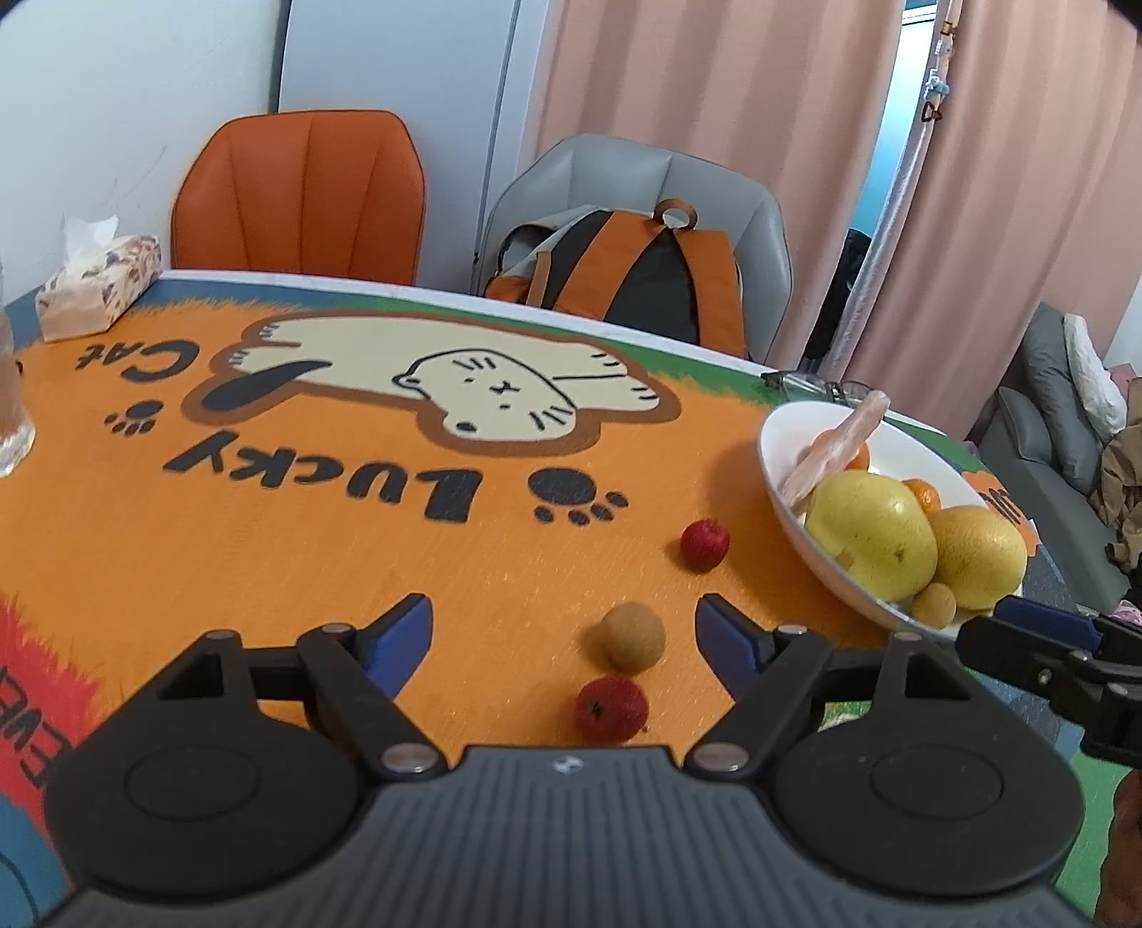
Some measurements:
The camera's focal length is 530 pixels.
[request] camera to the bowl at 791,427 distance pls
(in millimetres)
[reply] 319 millimetres
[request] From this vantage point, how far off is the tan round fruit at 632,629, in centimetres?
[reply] 19.7 centimetres
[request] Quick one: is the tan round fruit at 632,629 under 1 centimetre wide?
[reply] No
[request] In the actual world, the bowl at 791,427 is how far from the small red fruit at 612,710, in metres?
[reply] 0.227 metres
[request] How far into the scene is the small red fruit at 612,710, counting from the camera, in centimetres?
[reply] 16.9 centimetres
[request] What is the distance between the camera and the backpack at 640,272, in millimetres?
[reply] 668 millimetres
